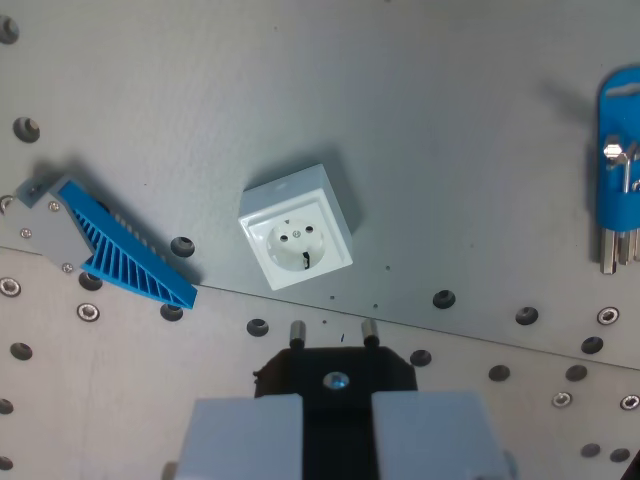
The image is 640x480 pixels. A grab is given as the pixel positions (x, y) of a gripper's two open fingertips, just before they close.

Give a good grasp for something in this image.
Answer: [[244, 242], [352, 204]]

